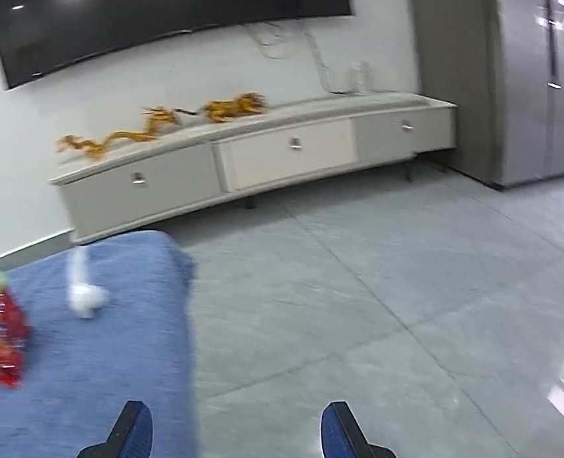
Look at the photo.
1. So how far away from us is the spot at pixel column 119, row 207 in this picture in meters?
Approximately 1.48 m
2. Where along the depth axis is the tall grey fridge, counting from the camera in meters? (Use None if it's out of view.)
Approximately 1.43 m
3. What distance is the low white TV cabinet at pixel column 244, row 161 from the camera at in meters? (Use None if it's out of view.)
Approximately 1.60 m
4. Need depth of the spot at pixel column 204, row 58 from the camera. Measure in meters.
Approximately 1.66 m
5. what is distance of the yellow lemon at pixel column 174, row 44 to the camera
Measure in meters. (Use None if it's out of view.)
None
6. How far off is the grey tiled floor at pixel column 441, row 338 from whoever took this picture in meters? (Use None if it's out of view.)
Approximately 0.94 m
